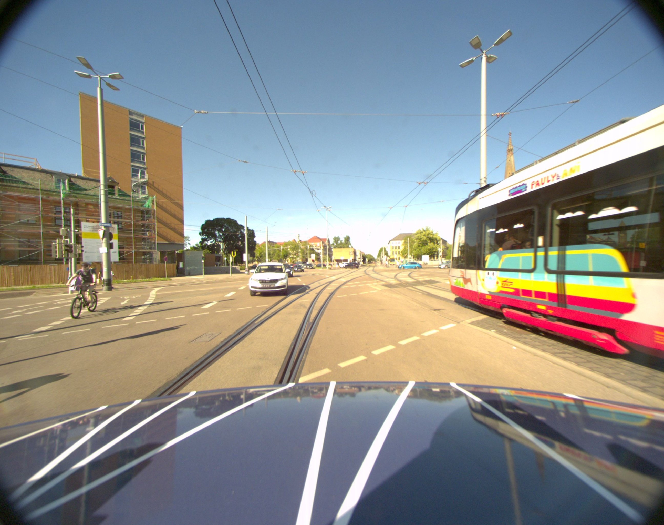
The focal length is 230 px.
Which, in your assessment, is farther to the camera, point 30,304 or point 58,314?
point 30,304

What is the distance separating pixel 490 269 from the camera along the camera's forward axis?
526 centimetres

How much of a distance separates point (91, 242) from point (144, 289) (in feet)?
60.7

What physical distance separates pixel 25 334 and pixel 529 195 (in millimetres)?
12907

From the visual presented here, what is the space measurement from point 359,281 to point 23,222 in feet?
127

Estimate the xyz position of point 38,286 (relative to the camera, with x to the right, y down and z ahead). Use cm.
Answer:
(-2678, 191, 2114)

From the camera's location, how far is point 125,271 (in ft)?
94.3

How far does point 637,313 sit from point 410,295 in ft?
27.6

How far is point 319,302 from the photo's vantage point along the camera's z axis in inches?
395

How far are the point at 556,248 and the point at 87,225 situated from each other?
39.9 m

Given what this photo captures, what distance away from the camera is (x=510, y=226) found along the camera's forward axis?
546cm

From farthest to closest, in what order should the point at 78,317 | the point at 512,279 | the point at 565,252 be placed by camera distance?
the point at 78,317 → the point at 512,279 → the point at 565,252

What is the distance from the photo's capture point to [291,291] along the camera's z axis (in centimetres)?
1422

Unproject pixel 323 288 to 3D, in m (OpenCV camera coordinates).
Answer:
(-0.62, 1.54, 15.29)

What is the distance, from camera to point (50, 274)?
2411 cm

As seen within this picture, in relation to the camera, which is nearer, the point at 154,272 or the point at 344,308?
the point at 344,308

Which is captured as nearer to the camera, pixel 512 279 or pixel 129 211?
pixel 512 279

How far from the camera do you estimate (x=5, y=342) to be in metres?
5.84

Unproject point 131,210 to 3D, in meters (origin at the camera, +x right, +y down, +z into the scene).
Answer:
(-28.17, -7.69, 32.61)

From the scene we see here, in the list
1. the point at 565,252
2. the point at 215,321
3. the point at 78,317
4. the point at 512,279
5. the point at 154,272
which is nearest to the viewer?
the point at 565,252

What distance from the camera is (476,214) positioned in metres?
6.06

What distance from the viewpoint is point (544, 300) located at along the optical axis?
410 cm

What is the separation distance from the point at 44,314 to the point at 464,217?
15.6m
